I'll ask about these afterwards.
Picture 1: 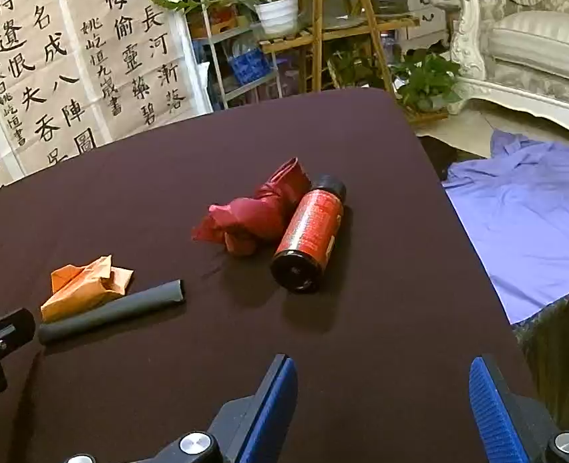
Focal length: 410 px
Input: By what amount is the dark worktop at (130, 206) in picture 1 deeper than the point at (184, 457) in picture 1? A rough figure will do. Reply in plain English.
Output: About 23 cm further away.
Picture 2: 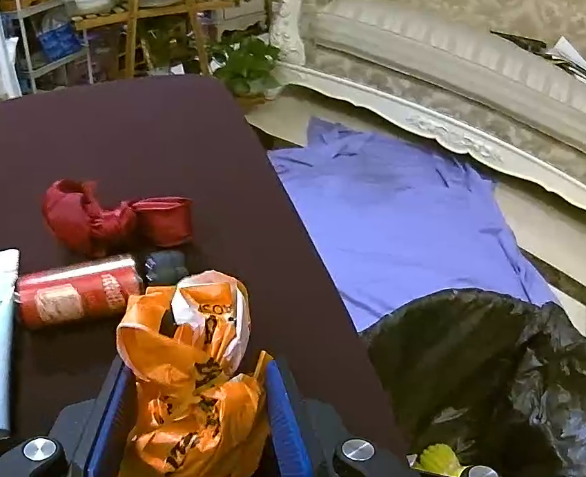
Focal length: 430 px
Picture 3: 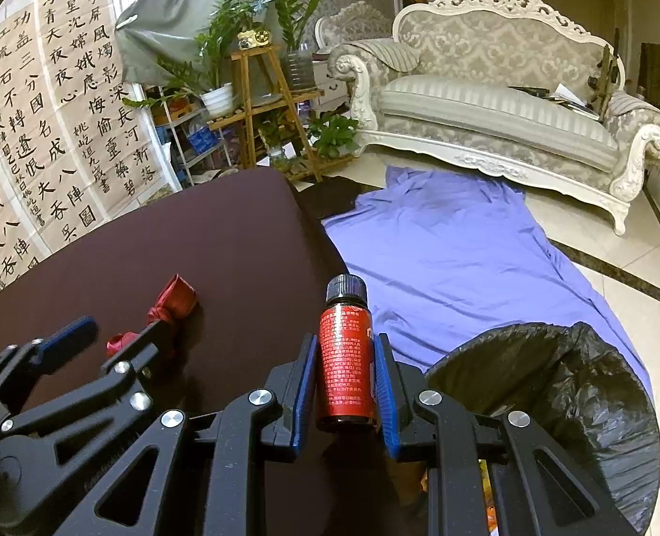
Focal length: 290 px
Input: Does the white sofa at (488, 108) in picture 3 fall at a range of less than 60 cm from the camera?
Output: no
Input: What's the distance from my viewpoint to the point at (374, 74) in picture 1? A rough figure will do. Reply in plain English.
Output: 148 cm.
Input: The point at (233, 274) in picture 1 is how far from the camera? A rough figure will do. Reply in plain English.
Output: 21 cm.
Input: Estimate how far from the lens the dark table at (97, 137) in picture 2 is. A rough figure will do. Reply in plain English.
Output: Somewhere near 27 cm.
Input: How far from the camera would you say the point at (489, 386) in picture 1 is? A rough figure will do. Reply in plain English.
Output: Depth: 9 cm.
